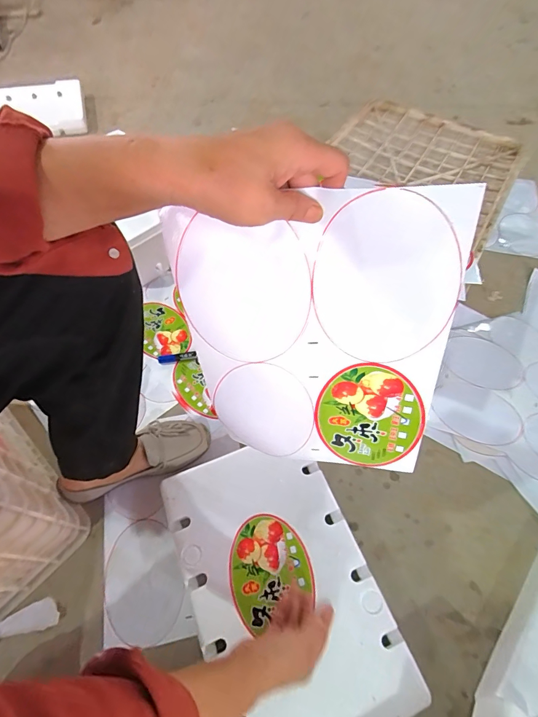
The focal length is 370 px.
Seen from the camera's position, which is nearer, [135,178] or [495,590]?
[135,178]

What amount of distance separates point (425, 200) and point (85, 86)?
1502mm

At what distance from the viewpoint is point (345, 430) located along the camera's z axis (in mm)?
447

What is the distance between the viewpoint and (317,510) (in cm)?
57.8

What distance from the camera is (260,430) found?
1.525 ft

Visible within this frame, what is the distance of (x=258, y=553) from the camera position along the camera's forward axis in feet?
1.779

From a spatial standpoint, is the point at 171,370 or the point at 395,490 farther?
the point at 171,370

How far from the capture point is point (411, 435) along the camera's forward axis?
424 millimetres

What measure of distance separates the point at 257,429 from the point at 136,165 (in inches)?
12.65

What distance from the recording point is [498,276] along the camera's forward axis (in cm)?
88.4

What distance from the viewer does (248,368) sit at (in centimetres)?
39.8

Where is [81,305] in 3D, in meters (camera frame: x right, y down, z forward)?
(-0.172, -0.049, 0.335)

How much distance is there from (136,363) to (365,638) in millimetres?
468

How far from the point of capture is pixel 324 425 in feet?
1.461

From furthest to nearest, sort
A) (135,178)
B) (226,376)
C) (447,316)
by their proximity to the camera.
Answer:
(226,376) → (447,316) → (135,178)

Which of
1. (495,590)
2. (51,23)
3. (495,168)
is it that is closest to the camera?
(495,590)

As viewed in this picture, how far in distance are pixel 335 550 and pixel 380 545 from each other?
9.7 centimetres

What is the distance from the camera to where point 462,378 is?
0.744 metres

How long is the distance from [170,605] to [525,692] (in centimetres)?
47.0

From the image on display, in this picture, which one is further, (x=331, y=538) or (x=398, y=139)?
(x=398, y=139)

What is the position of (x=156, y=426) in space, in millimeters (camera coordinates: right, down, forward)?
(-193, 117, 633)

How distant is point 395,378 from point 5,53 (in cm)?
177.5

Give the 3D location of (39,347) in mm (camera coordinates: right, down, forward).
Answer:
(-210, -10, 335)
